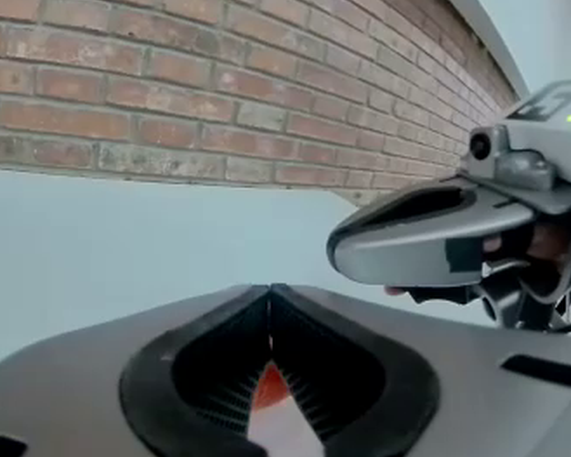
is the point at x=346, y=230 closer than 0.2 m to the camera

yes

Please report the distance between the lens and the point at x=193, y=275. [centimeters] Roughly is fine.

approximately 29 cm

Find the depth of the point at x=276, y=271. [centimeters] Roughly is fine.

approximately 34 cm

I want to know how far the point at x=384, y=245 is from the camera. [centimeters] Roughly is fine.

approximately 12 cm

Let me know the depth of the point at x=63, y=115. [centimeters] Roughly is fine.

approximately 32 cm

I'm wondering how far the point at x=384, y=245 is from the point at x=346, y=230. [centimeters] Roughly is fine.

approximately 3 cm

